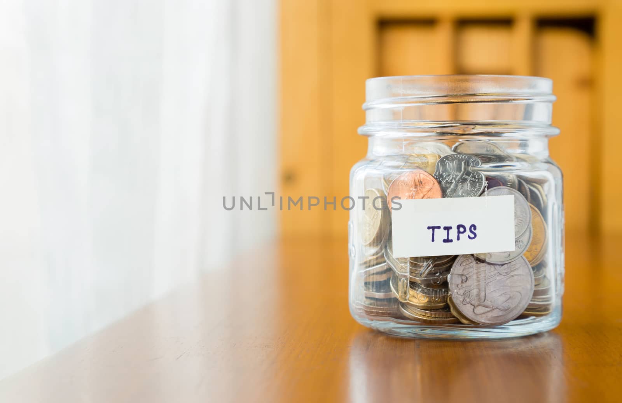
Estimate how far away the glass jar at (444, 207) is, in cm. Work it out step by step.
Edge pixels: (455, 75), (455, 339)
Physical size ≈ 8.7 cm
Size in the image = 339 - 75 = 264 px
Focal length ≈ 960 px
Depth = focal length × physical size / size in the image = 960 × 8.7 / 264 = 31.6 cm
